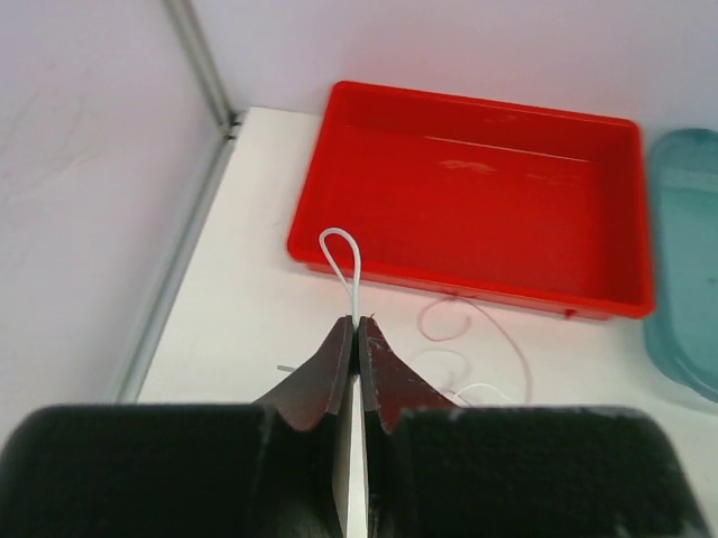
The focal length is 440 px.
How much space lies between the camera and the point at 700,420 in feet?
1.709

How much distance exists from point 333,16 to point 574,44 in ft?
0.987

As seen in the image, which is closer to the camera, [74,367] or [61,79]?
[61,79]

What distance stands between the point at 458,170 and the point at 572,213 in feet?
0.576

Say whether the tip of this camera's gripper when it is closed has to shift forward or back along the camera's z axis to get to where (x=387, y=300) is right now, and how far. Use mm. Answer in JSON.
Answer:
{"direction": "forward", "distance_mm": 440}

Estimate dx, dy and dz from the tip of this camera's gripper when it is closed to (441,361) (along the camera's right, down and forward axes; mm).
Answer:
(103, 91, 406)

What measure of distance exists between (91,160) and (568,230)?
0.612 meters

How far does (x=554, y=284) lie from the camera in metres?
0.588

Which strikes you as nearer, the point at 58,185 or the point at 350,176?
the point at 58,185

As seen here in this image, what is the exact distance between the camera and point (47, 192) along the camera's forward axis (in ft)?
1.431

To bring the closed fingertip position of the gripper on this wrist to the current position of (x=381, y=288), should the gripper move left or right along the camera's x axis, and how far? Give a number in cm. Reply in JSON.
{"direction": "right", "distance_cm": 3.0}

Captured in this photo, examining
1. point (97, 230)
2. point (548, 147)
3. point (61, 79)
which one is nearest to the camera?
point (61, 79)

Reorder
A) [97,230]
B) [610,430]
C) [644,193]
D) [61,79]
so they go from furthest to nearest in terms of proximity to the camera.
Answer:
[644,193] > [97,230] > [61,79] > [610,430]

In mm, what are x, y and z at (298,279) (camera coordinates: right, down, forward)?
(-85, 5, 604)

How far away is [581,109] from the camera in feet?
2.008

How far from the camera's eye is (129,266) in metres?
0.586

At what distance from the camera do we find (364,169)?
0.669 m

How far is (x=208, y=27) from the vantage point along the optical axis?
60.8 centimetres

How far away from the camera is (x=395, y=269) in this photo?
52.4 cm

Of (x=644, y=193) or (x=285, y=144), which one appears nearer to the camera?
(x=644, y=193)

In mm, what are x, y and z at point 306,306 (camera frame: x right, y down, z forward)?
(-73, 41, 588)

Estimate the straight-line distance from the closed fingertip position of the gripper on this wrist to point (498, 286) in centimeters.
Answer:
39.8

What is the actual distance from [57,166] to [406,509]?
528mm

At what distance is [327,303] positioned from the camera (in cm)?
59.0

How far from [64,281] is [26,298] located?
49 millimetres

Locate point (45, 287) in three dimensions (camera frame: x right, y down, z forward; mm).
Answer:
(-329, 12, 453)

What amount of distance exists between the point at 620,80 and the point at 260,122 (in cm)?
52.2
